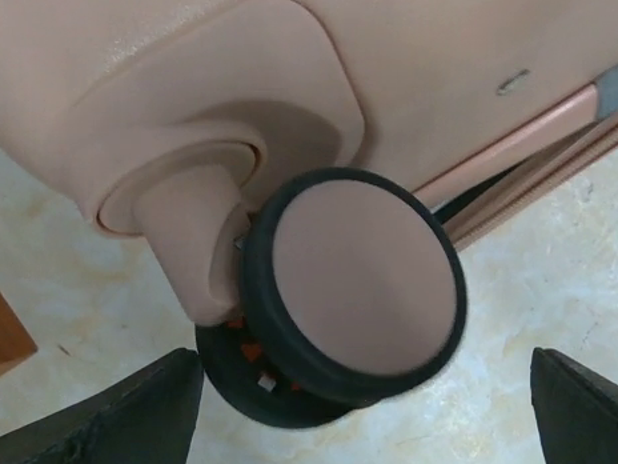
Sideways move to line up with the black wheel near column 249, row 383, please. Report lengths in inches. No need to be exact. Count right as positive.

-1

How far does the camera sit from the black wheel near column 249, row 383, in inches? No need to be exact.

5

